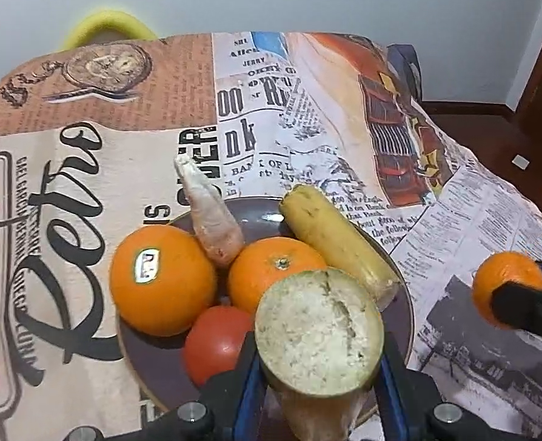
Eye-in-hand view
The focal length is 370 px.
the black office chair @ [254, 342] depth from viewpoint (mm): not in view
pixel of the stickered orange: [162, 279]
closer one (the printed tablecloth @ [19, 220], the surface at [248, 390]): surface at [248, 390]
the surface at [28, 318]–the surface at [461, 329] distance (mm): 320
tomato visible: true
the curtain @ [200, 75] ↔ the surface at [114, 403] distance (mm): not in the image
